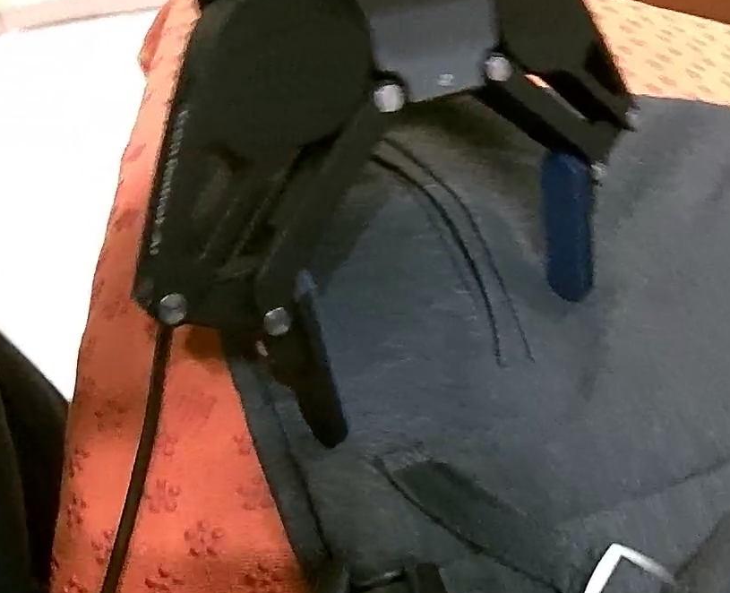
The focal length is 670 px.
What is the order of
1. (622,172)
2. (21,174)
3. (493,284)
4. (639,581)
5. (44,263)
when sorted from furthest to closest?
(21,174), (44,263), (622,172), (493,284), (639,581)

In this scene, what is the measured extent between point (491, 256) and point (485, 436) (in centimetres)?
7.4

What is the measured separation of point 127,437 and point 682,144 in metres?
0.280

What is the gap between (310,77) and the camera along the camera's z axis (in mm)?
162

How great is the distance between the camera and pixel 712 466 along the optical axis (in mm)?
202

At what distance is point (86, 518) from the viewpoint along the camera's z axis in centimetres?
19.3

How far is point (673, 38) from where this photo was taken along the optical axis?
434 mm

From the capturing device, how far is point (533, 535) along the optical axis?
0.186 metres

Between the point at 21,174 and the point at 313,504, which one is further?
the point at 21,174

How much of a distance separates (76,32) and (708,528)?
2221 mm

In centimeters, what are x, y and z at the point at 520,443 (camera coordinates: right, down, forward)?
(5.0, 4.6, 20.6)

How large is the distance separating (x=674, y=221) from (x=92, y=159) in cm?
150.1

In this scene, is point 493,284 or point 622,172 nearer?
point 493,284

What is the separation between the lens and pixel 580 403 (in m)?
0.216

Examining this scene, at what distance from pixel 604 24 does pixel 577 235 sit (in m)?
0.276

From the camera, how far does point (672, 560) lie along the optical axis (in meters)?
0.178

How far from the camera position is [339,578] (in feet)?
0.378

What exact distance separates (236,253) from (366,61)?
0.199 ft

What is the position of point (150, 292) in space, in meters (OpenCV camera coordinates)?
(-0.052, -0.002, 0.158)

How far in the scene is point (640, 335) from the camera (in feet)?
0.768

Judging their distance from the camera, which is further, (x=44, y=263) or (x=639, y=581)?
(x=44, y=263)

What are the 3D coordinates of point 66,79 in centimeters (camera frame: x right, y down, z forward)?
(-85.3, -66.2, 173.5)

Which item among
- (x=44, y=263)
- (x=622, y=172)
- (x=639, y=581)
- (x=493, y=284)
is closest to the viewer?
(x=639, y=581)
